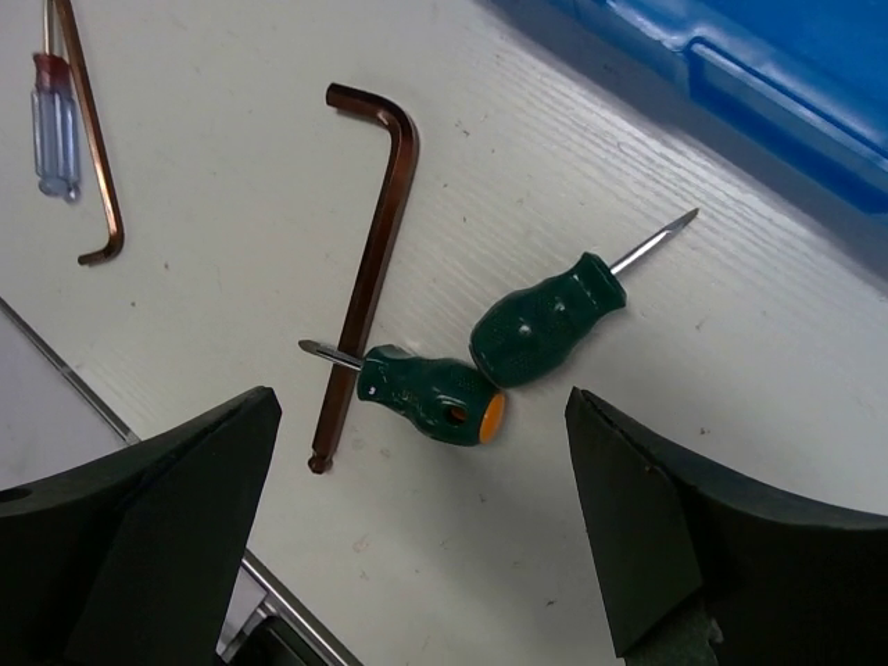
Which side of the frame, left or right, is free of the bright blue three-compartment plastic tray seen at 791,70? Left.
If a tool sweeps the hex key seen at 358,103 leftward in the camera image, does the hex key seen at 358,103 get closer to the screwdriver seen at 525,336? No.
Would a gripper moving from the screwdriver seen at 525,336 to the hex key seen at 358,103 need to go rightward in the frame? No.
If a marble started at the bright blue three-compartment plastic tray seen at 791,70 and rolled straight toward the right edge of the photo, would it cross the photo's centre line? No.
